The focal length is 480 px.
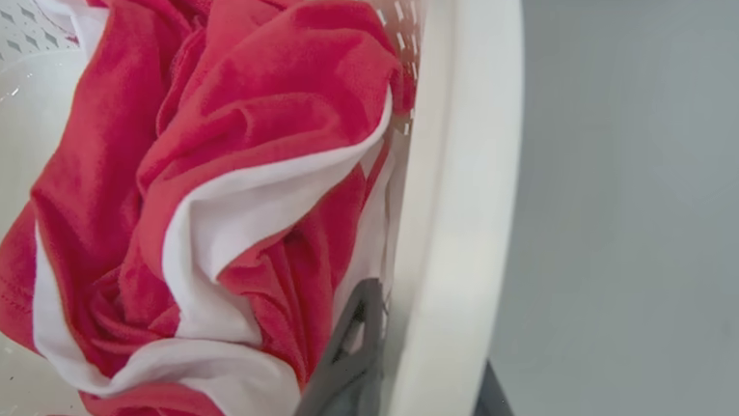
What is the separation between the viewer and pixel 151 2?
6.51 inches

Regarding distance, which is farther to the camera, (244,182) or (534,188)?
(534,188)

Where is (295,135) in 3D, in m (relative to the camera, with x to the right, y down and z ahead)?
(-0.017, -0.016, 0.110)

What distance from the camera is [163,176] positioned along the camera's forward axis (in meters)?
0.124

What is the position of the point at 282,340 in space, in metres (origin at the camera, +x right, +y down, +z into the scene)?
(-0.024, 0.037, 0.131)

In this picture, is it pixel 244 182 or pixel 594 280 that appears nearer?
pixel 244 182

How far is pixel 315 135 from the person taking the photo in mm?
110

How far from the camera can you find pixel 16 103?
0.252m

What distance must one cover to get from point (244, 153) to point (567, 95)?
6.15 inches

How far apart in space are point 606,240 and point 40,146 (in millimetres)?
281

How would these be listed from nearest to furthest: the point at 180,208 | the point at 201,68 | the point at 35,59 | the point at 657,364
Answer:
the point at 180,208
the point at 201,68
the point at 657,364
the point at 35,59

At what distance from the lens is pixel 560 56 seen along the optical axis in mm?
209

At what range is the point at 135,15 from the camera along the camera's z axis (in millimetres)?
159

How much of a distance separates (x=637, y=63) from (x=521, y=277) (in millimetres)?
108

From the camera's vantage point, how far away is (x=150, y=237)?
118 mm

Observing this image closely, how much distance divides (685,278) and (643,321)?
0.025 metres

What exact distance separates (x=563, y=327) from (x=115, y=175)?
176mm

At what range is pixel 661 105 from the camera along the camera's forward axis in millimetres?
197

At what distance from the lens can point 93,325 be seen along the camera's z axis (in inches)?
5.57

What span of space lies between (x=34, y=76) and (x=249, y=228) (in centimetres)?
21.6

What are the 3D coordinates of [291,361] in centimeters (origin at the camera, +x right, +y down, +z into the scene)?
(-2.1, 4.3, 13.3)

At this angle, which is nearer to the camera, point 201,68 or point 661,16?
point 201,68

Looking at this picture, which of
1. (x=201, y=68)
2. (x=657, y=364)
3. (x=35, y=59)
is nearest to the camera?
(x=201, y=68)
